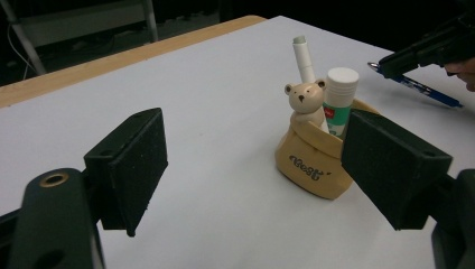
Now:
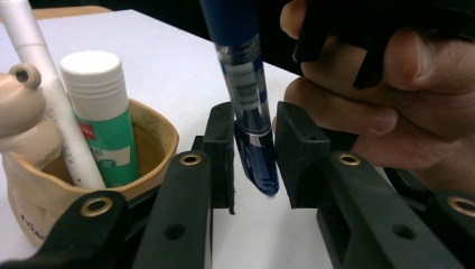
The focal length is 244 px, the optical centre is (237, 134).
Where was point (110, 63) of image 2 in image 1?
[354, 77]
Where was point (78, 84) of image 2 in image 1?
[336, 87]
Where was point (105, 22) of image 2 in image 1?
[267, 30]
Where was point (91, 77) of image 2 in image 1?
[346, 84]
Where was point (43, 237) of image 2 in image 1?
[303, 168]
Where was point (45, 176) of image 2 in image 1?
[328, 134]
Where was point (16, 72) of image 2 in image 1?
[318, 82]
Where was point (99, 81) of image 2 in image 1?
[349, 86]
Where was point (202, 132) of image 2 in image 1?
hidden
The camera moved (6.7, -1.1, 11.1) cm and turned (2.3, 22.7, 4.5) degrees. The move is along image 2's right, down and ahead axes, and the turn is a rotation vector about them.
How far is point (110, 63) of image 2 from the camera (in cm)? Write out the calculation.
Same point in image 1: (354, 77)
Lens distortion: small
Without the rotation = (354, 77) rotated by (-2.3, -22.7, -4.5) degrees = (245, 88)
Shift in x = 245 - 110 = 135 px
Pixels from centre = 245 - 237 = 8 px
Depth = (focal length · move right - pixels from centre · move ahead) / shift = (244 · 6.7 - 8 · 11.1) / 135 = (1634.8 - 88.8) / 135 = 1546 / 135 = 11.5 cm
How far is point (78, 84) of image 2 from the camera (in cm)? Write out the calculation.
Same point in image 1: (336, 87)
Lens distortion: small
Without the rotation = (336, 87) rotated by (-2.3, -22.7, -4.5) degrees = (231, 97)
Shift in x = 231 - 78 = 153 px
Pixels from centre = 231 - 237 = -6 px
Depth = (focal length · move right - pixels from centre · move ahead) / shift = (244 · 6.7 - (-6) · 11.1) / 153 = (1634.8 - (-66.6)) / 153 = 1701.4 / 153 = 11.1 cm
